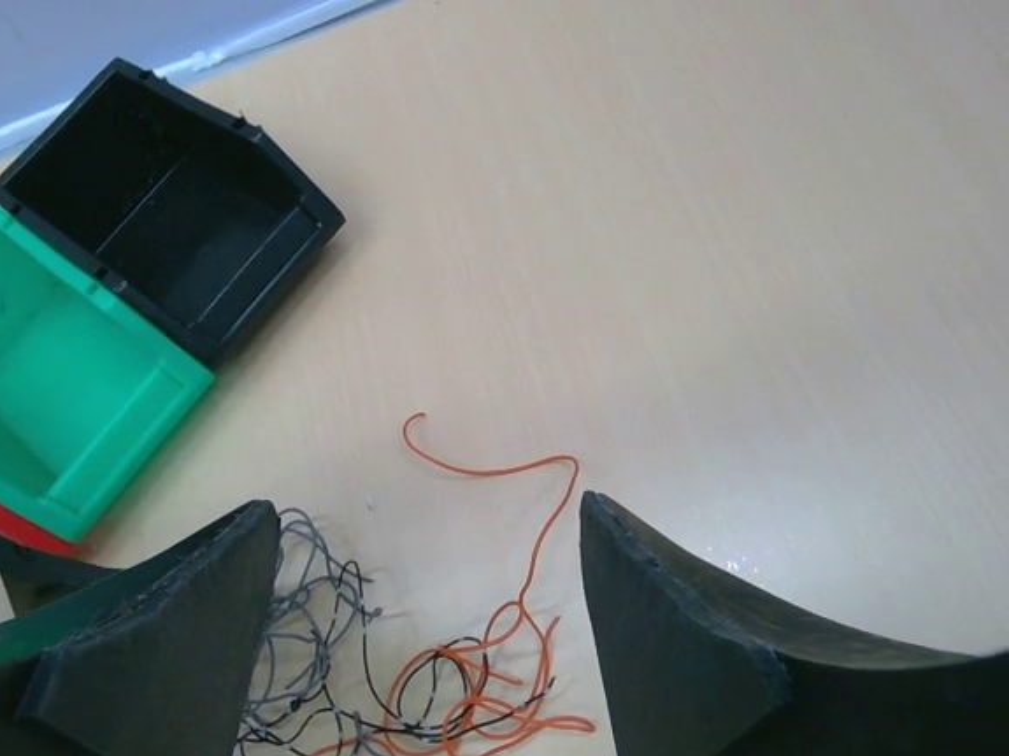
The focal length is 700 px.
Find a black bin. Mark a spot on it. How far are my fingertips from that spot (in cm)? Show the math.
Where the fingertips would meet: at (426, 515), depth ≈ 14.9 cm
Black bin: at (169, 197), depth ≈ 48.3 cm
Ahead = object depth - fingertip depth = 48.3 - 14.9 = 33.4 cm
Right of the fingertips ≈ -19.2 cm
Down from the fingertips ≈ -17.9 cm
Distance = √(ahead² + right² + down²) = √(33.4² + (-19.2)² + (-17.9)²) = 42.5 cm
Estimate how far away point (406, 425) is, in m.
0.384
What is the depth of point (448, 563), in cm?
35.2
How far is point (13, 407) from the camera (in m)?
0.449
